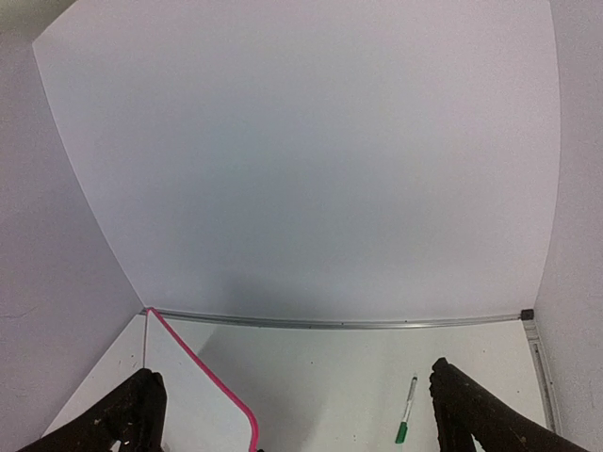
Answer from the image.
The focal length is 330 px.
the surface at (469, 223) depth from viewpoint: 544 millimetres
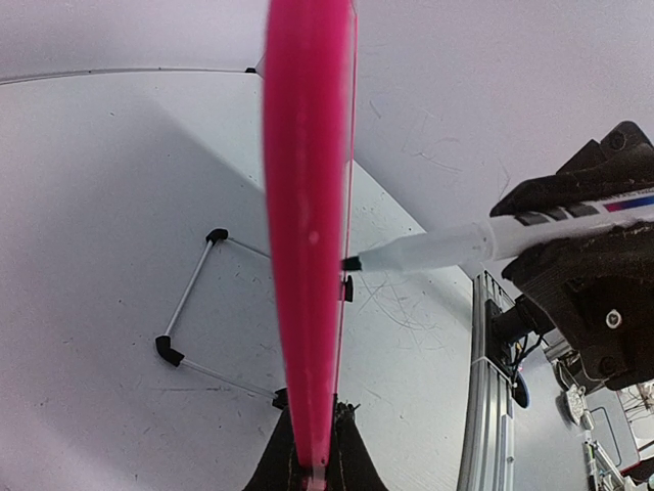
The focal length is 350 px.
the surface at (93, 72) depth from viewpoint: 419 millimetres
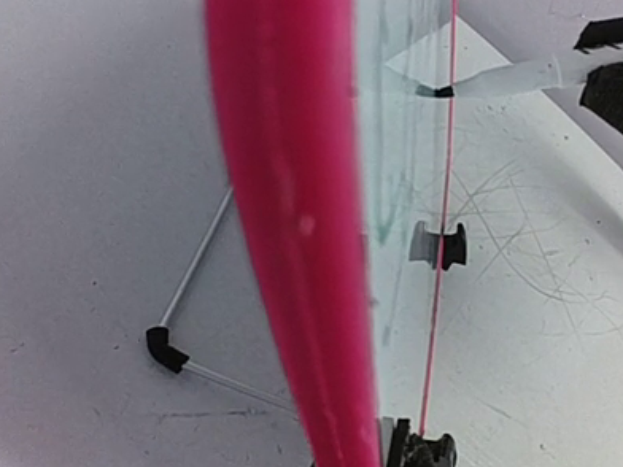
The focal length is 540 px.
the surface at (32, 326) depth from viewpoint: 245 millimetres
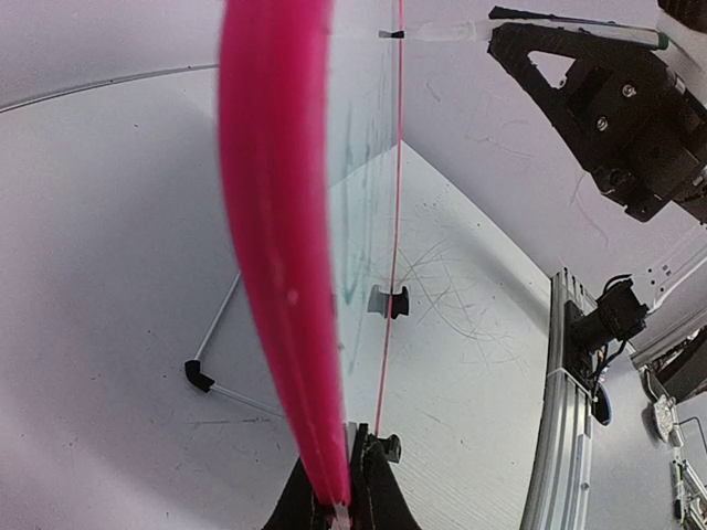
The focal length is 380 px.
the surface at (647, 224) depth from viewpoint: 569 millimetres
